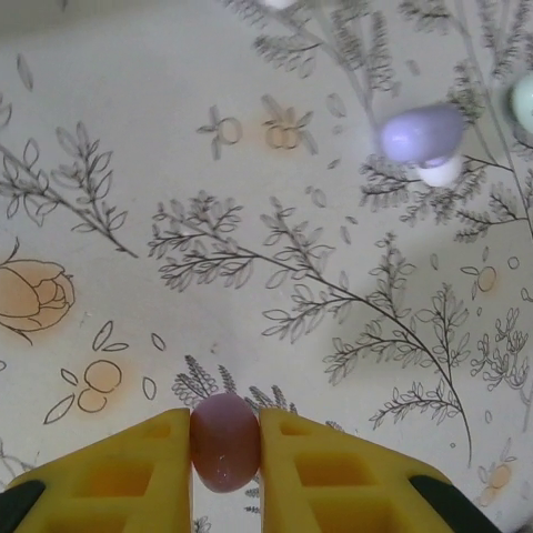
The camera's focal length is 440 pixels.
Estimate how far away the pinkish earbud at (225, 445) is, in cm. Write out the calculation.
Actual size ≈ 1.9 cm
Edge pixels: (225, 393), (225, 492)
Apparent size = 492 - 393 = 99 px
Distance from the camera = focal length * actual size / apparent size = 440 * 1.9 / 99 = 8.4 cm
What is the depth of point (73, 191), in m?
0.09
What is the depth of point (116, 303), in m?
0.10
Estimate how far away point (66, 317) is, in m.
0.10
